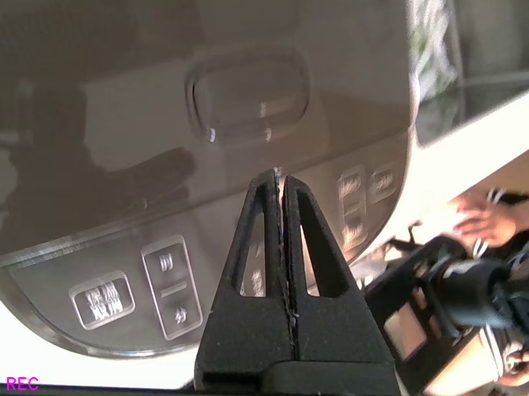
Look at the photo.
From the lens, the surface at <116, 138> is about 0.138 meters away.
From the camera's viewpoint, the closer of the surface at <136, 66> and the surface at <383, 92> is the surface at <136, 66>.
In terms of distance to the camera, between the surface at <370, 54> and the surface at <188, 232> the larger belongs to the surface at <370, 54>.
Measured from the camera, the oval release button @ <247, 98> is 0.162 meters away.
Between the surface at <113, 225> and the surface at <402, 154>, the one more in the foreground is the surface at <113, 225>.
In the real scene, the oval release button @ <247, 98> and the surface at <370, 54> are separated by 0.078 meters, point to point.
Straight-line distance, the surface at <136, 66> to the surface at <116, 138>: 0.028 meters.
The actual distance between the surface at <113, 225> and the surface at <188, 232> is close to 0.031 meters.
